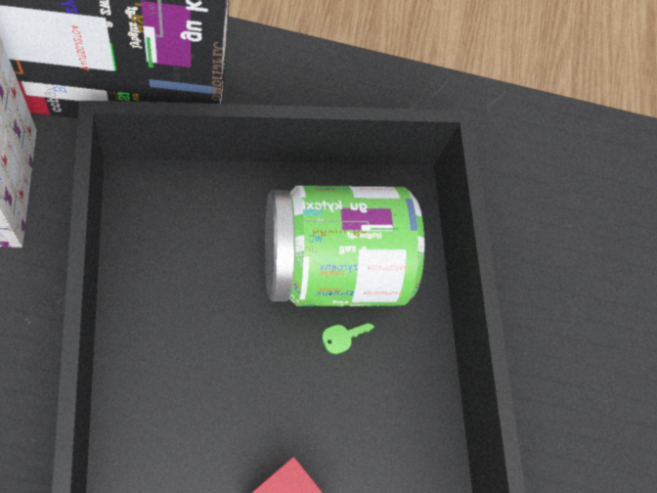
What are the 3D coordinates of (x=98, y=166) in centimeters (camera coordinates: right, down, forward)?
(-17.8, -6.2, 58.7)

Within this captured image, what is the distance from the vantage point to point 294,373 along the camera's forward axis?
1.920 ft

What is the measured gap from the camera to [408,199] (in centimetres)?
55.9

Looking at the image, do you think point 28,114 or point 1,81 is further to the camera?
point 28,114

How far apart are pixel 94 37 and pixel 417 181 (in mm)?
288

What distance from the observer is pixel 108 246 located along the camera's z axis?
59.8 cm

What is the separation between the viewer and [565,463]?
23.50 inches

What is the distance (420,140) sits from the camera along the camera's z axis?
24.72 inches

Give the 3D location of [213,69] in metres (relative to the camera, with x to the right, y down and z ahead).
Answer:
(-0.085, -0.130, 0.564)

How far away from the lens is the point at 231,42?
687mm

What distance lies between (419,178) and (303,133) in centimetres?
11.8

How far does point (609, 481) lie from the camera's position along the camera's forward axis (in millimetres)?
597

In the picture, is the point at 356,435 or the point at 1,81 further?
the point at 356,435

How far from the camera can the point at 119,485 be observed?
21.11 inches

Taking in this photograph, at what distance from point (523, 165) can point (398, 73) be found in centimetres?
13.9

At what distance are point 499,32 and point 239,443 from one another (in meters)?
1.557
